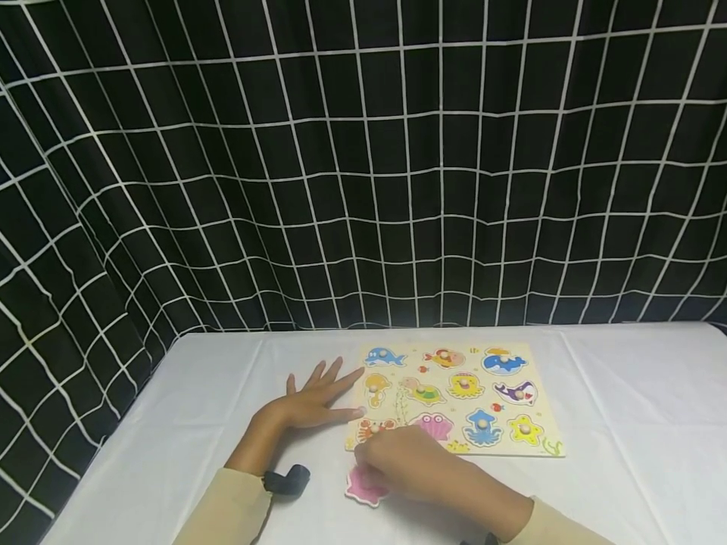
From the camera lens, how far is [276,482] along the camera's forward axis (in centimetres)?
50.9

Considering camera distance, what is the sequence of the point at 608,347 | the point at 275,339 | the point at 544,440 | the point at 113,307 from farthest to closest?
the point at 275,339
the point at 608,347
the point at 113,307
the point at 544,440

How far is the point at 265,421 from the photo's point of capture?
51.9 centimetres

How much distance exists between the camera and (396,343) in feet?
2.34

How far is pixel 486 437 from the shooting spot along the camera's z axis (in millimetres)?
538

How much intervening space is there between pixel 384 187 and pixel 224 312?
41.7cm

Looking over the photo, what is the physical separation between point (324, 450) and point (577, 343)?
1.524 feet

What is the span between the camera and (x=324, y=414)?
0.57m

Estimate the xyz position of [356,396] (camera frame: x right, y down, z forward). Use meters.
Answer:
(-0.010, 0.216, 0.620)

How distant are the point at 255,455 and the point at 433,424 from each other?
0.25m

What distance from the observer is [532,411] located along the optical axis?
0.56 m

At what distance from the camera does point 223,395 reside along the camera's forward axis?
654 millimetres

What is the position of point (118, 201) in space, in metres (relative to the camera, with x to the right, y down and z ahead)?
(-0.390, -0.125, 0.641)

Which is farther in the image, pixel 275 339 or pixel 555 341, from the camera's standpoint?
pixel 275 339

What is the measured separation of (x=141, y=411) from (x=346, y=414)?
334mm

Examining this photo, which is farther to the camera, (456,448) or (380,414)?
(380,414)

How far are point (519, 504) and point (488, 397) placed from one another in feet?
0.73

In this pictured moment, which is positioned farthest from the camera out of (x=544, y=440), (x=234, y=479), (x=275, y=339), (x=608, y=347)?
(x=275, y=339)

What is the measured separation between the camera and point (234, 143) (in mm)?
567

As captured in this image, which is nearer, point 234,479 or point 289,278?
point 234,479

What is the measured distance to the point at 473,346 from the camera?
26.81 inches

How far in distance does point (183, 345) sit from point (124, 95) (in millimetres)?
482

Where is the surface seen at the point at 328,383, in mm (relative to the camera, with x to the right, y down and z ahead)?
(-57, 203, 653)
